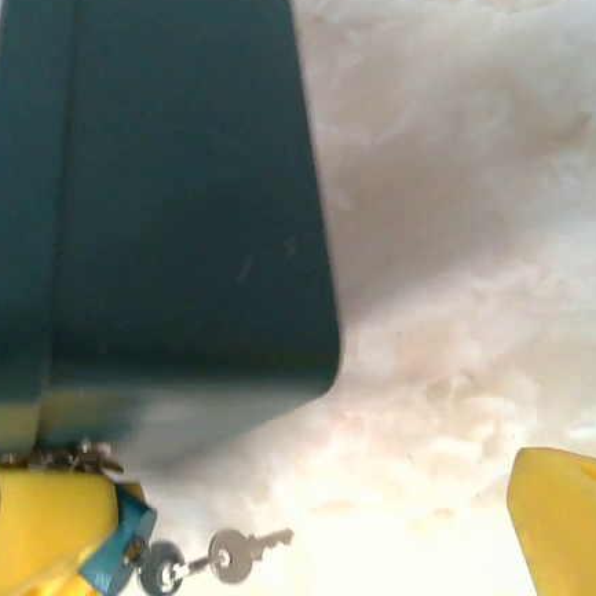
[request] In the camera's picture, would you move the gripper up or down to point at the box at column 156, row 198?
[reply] up
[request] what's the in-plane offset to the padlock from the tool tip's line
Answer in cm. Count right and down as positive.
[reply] -3.5, +5.4
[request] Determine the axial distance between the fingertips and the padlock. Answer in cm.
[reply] 3.0
